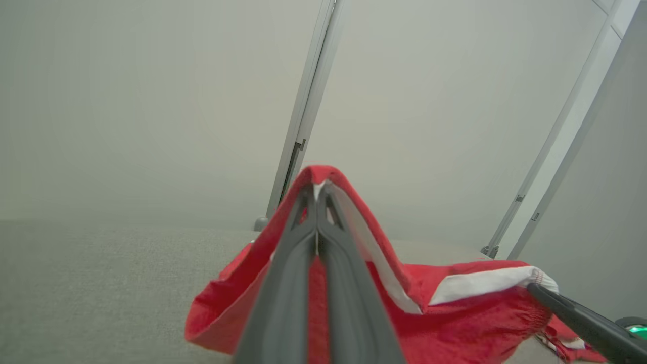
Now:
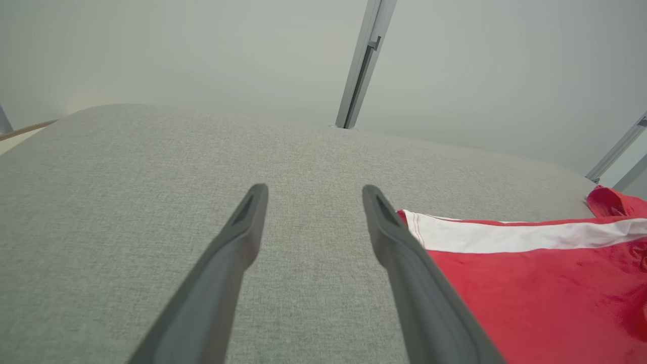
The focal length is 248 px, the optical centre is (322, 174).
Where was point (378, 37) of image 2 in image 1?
[303, 140]
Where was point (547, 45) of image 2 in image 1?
[438, 146]
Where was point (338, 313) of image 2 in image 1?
out of view
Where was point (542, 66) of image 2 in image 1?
[437, 162]
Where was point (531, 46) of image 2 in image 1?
[426, 147]
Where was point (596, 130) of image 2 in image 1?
[486, 207]
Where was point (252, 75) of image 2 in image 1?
[173, 173]
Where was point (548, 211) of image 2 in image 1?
hidden
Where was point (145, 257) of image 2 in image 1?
out of view
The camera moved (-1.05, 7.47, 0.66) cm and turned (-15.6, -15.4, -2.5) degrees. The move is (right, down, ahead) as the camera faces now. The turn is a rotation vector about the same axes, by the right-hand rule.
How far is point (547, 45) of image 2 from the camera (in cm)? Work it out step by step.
Match in image 1: (438, 146)
Lens distortion: too large to triangulate
Depth by eye ≈ 65.9 cm
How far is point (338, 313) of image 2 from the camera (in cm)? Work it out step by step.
Match in image 1: out of view, so can't triangulate
Depth by eye ≈ 18.6 cm
